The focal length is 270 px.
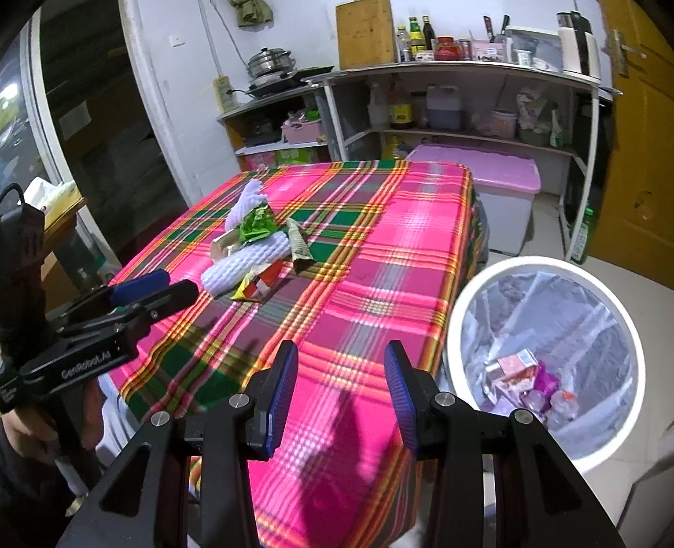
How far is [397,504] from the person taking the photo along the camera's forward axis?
0.146 metres

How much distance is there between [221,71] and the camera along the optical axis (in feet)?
3.738

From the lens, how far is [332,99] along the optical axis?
949mm

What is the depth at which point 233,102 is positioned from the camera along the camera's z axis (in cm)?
127.7

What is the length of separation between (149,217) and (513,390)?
3308 mm

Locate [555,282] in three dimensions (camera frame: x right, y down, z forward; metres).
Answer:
(0.270, 0.008, 0.255)

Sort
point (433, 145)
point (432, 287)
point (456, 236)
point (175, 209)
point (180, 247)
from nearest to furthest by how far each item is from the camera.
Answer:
point (432, 287) → point (456, 236) → point (180, 247) → point (433, 145) → point (175, 209)

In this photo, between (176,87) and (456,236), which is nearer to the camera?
(456,236)

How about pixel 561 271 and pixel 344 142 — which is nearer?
pixel 561 271

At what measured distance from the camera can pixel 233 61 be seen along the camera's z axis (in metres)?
1.172

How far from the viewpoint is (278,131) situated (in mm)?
1296

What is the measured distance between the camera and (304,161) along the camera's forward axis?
4.249 feet

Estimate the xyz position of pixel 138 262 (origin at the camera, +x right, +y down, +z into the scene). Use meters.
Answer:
(-0.409, -0.027, 0.448)

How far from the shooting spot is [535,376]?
272 millimetres

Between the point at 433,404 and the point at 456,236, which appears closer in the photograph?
the point at 433,404

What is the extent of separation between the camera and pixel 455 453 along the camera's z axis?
5.2 centimetres

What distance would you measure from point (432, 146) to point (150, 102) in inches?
58.13

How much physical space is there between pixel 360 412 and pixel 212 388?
131 mm

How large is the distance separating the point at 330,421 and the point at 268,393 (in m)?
0.109

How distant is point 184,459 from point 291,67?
5.988ft

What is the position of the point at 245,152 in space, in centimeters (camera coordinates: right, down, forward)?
(-53.0, -70.5, 140.0)

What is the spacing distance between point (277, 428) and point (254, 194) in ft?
1.037

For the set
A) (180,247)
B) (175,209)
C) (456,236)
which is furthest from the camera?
(175,209)
